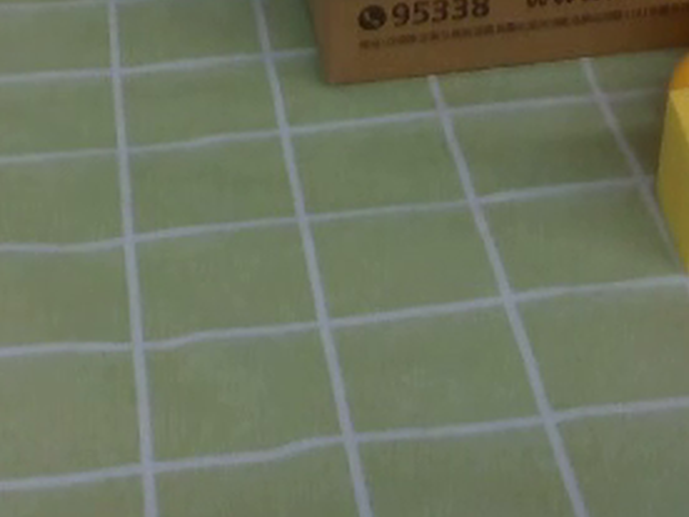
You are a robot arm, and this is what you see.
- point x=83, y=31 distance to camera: 53 centimeters.
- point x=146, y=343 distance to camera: 41 centimeters.
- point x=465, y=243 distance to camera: 44 centimeters.
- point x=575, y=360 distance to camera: 40 centimeters.
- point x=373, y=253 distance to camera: 43 centimeters.
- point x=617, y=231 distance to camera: 44 centimeters.
